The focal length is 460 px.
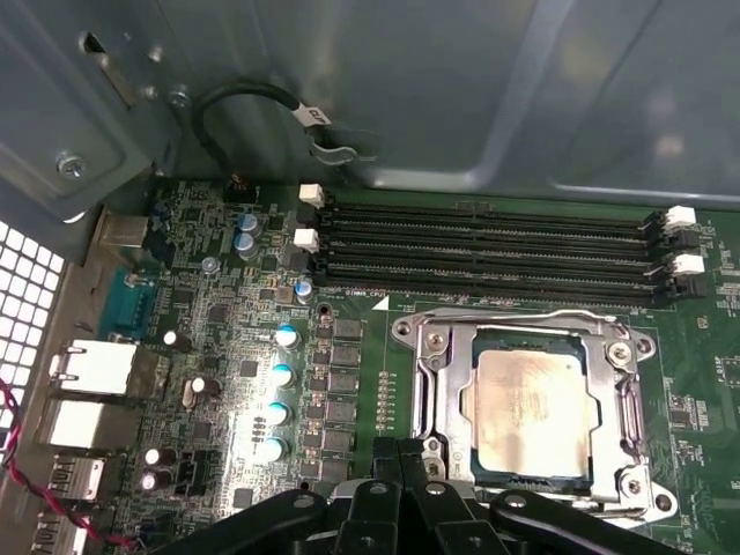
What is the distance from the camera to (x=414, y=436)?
0.165 m

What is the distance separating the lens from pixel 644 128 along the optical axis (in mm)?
157

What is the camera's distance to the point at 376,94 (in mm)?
156

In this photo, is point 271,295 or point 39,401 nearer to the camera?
point 39,401

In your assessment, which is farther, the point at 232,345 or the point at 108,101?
the point at 232,345

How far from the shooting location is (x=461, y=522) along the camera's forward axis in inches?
3.53

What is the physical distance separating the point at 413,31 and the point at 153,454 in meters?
0.159

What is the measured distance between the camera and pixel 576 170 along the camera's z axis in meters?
0.183

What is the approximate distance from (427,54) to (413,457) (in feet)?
0.401

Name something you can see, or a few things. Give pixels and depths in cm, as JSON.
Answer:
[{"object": "green motherboard", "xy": [221, 346], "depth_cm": 18.1}, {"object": "thin metal locking lever", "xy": [509, 316], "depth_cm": 18.0}, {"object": "cpu cover", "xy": [443, 382], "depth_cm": 16.9}, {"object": "case wall", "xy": [406, 82], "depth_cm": 14.9}]

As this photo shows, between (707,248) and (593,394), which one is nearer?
(593,394)

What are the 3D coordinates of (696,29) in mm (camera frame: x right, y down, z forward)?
(87, -67, 120)

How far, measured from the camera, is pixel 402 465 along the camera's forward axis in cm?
13.5

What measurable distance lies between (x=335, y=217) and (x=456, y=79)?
0.073m

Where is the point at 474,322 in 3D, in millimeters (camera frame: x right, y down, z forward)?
(42, 15, 179)

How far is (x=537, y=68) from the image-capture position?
13.7cm

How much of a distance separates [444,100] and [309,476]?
14.0cm

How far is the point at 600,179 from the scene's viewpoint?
18.7 centimetres
